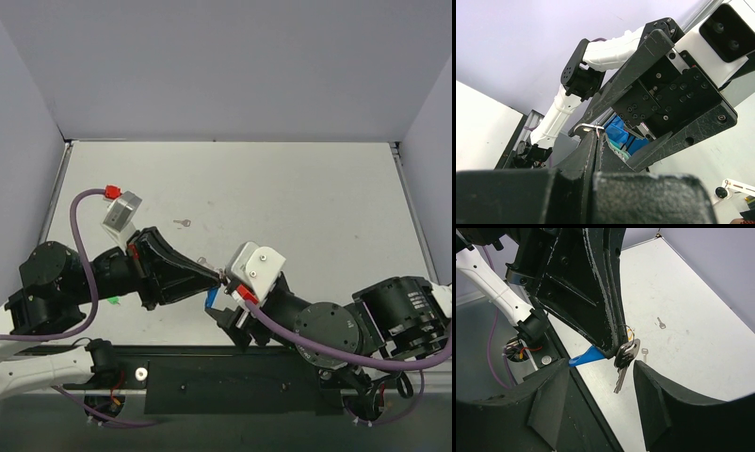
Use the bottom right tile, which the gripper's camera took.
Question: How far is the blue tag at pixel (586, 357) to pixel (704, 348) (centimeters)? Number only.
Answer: 67

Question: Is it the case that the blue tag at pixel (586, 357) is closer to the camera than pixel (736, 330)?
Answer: Yep.

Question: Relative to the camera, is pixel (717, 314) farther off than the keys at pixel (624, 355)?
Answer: Yep.

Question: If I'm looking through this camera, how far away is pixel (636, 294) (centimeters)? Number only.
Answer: 76

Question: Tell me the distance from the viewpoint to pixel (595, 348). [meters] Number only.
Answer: 0.14

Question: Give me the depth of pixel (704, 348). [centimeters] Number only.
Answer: 69

